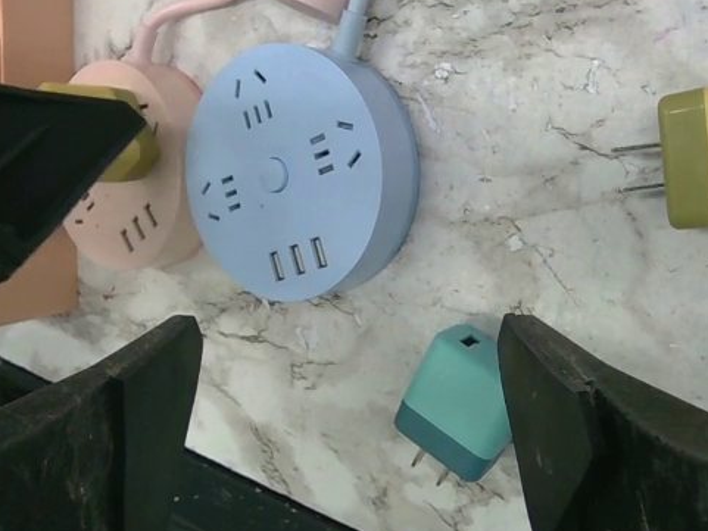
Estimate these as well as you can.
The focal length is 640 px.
Prompt: Distance of the surface at (x=336, y=222) from the lens? Round it.
Response: 25 cm

Prompt: dist the loose teal plug at (x=457, y=402) to the surface at (x=9, y=508)? Round it.
Response: 18 cm

Prompt: What's the camera's distance to the loose teal plug at (x=457, y=402)? Round it.
Response: 24 cm

Prompt: Need to know if the surface at (x=211, y=131) is further from the camera than the surface at (x=9, y=508). True or false?
Response: true

Prompt: Is the surface at (x=13, y=168) nearer to the camera than the surface at (x=523, y=325), or the other way round?
Response: the surface at (x=523, y=325)

Prompt: Where along the depth axis is the surface at (x=361, y=494), counting from the camera? Round it.
Response: 30 cm

Prompt: the depth at the surface at (x=677, y=528)? Round it.
Response: 6 cm

Prompt: Measure the straight-line distance from the surface at (x=677, y=528) to the surface at (x=211, y=131). Round it.
Response: 26 cm

